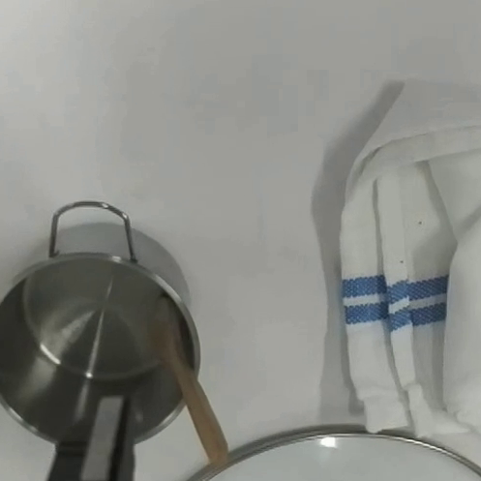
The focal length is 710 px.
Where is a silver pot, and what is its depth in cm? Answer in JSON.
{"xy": [71, 356], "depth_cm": 37.5}
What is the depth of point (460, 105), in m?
0.31
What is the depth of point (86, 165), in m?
0.34
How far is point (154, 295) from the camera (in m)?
0.36
